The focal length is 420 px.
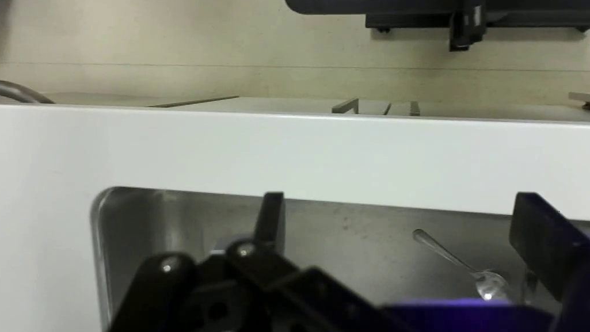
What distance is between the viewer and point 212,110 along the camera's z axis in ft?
1.64

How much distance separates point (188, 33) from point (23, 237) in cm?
106.1

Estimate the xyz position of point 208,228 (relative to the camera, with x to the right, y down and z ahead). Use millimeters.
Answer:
(-143, 103, 713)

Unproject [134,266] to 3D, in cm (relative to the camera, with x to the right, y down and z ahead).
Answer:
(-25.1, 15.7, 68.0)

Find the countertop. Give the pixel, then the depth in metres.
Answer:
[348, 153], 0.470 metres

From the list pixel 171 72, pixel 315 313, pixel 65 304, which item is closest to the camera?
pixel 315 313

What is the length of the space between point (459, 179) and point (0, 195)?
594 millimetres

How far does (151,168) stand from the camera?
1.738 ft

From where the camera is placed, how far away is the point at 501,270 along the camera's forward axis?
1.987ft

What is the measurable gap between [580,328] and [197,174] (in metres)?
0.47

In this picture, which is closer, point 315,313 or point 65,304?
point 315,313

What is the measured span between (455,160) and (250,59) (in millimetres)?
1128

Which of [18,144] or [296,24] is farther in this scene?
[296,24]

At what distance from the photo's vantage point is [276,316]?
0.315ft

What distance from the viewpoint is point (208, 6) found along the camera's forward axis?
1.46 m

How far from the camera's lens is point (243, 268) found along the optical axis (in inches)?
4.27

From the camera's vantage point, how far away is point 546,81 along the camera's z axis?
1226mm

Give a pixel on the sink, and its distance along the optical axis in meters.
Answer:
(348,256), 0.662 meters

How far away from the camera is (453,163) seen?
1.463 ft

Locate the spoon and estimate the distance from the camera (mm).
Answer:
(486, 280), 604 mm
